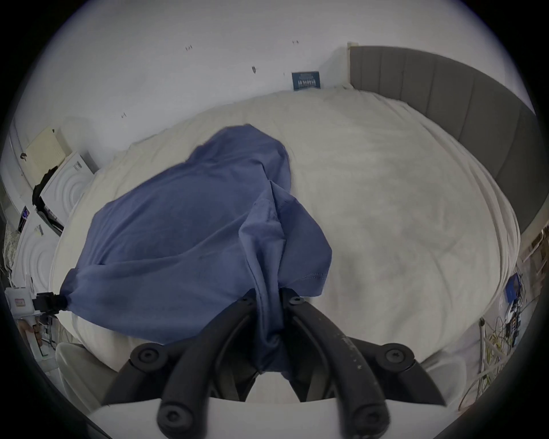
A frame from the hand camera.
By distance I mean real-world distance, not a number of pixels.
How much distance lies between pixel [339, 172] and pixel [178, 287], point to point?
323 millimetres
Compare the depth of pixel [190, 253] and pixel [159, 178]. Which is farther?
pixel [159, 178]
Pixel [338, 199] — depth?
245 millimetres
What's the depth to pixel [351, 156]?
298 millimetres
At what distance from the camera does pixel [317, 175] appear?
281 millimetres
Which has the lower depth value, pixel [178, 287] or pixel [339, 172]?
pixel [178, 287]
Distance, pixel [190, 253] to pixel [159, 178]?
256 millimetres
